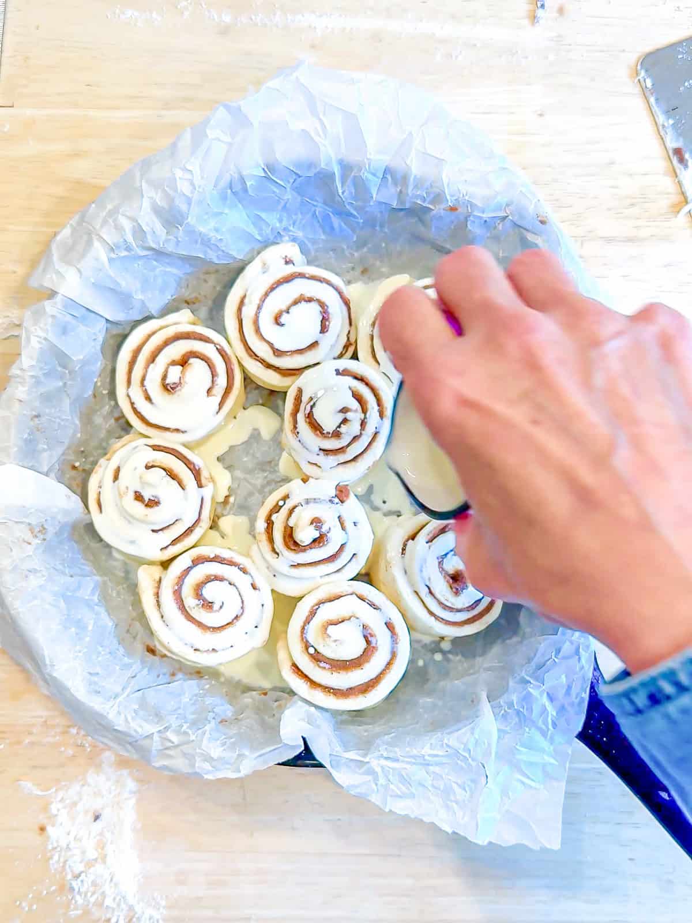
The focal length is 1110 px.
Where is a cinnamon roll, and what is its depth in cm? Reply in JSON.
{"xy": [287, 318], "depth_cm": 47.5}
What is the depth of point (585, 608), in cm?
31.6
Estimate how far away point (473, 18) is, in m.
0.493
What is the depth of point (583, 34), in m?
0.495
